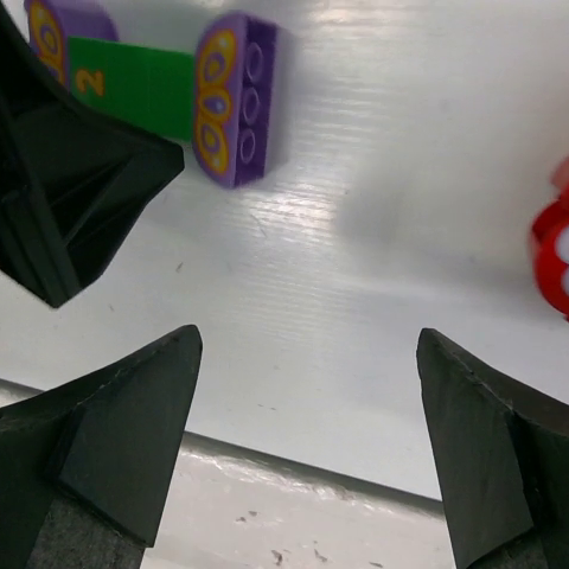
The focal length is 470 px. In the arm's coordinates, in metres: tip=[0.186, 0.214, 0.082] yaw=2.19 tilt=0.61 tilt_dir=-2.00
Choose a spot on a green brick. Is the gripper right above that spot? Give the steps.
Green brick: pixel (146, 83)
Spot straight below the gripper: (365, 270)
Error right in the picture: about -0.080 m
Error up in the picture: about 0.079 m
Picture right, in the arm's axes = (cos(yaw), sin(yaw)) = (cos(2.19), sin(2.19)) = (-0.580, 0.814)
Picture up, in the arm's axes = (-sin(yaw), cos(yaw)) = (-0.814, -0.580)
Move = error right * picture right + error up * picture up = -0.080 * (-0.580, 0.814) + 0.079 * (-0.814, -0.580) = (-0.018, -0.111) m
New position = tip + move = (0.186, 0.214) + (-0.018, -0.111) = (0.168, 0.103) m
Distance to move = sqrt((-0.018)^2 + (-0.111)^2) = 0.112 m
Lined up (within 0.02 m)? 0.112 >= 0.02, so no
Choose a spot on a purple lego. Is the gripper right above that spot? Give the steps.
Purple lego: pixel (236, 50)
Spot straight below the gripper: (365, 270)
Error right in the picture: about -0.039 m
Error up in the picture: about 0.089 m
Picture right, in the arm's axes = (cos(yaw), sin(yaw)) = (cos(2.19), sin(2.19)) = (-0.580, 0.814)
Picture up, in the arm's axes = (-sin(yaw), cos(yaw)) = (-0.814, -0.580)
Move = error right * picture right + error up * picture up = -0.039 * (-0.580, 0.814) + 0.089 * (-0.814, -0.580) = (-0.050, -0.083) m
New position = tip + move = (0.186, 0.214) + (-0.050, -0.083) = (0.136, 0.131) m
Distance to move = sqrt((-0.050)^2 + (-0.083)^2) = 0.097 m
Lined up (within 0.02 m)? 0.097 >= 0.02, so no
